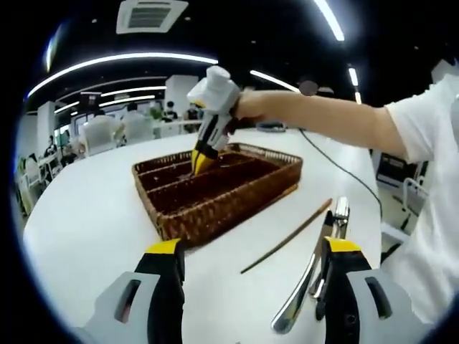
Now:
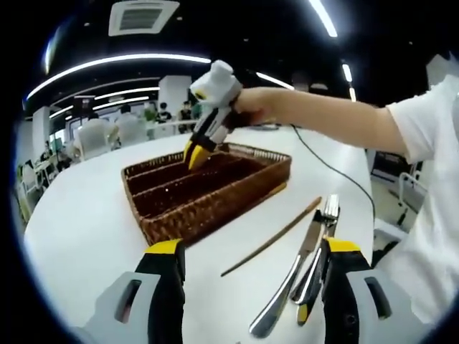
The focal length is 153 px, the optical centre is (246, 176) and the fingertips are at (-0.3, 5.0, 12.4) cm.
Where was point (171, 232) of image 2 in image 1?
[189, 229]
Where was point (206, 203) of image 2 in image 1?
[226, 200]
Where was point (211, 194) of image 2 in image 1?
[230, 192]
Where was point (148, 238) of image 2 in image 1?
[164, 235]
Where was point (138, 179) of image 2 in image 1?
[149, 175]
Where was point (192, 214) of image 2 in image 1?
[211, 211]
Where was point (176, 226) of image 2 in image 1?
[196, 223]
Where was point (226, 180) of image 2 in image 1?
[242, 180]
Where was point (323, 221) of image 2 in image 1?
[335, 221]
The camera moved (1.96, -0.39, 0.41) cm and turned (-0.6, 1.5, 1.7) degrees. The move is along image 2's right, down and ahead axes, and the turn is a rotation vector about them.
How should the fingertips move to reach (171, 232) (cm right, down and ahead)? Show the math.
Same point in image 1: (189, 229)
Lens distortion: too large to triangulate
Estimated depth ~ 15.2 cm
Right of the camera ~ -8.6 cm
Down from the camera ~ 6.4 cm
Offset = (right, down, depth) - fingertips = (-8.6, 6.4, 15.2) - (-0.3, 5.0, 12.4) = (-8.3, 1.4, 2.8) cm
Would closing now pinch that exact spot? no
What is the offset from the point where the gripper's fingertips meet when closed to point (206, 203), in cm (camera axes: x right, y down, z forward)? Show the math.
Same point in image 1: (226, 200)
Lens distortion: small
With the camera's turn undone = (226, 200) rotated by (0.6, -1.5, -1.7) degrees = (223, 199)
Parallax in x = 223 - 206 = 17 px
Pixels from centre = 223 - 246 = -23 px
Depth = (focal length * move right - pixels from centre * move ahead) / parallax = (153 * 1.96 - (-23) * 0.41) / 17 = (299.88 - (-9.43)) / 17 = 309.31 / 17 = 18.2 cm
Right of the camera = (x - centre x) * depth / focal length = (206 - 246) * 18.2 / 153 = -4.8 cm
Down from the camera = (y - centre y) * depth / focal length = (203 - 176) * 18.2 / 153 = 3.2 cm
Offset = (right, down, depth) - fingertips = (-4.8, 3.2, 18.2) - (-0.3, 5.0, 12.4) = (-4.5, -1.8, 5.8) cm
Would closing now pinch that exact spot? no
